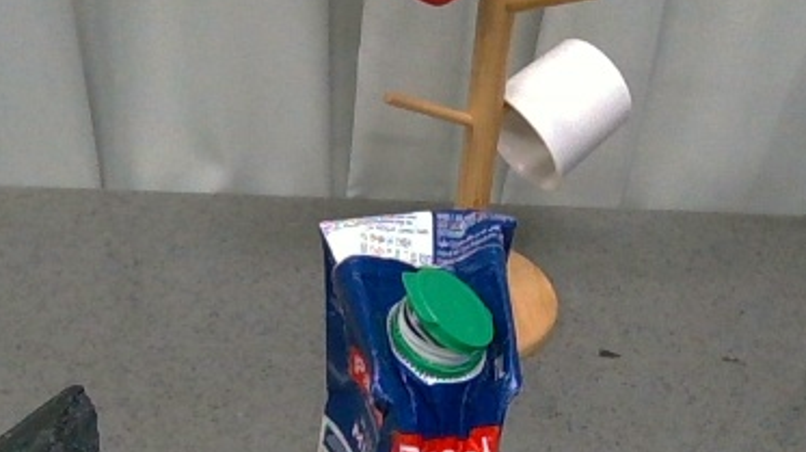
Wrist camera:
- Determine whether the green cap is within 400 mm of the end-effector fingertips. Return a boolean.
= True
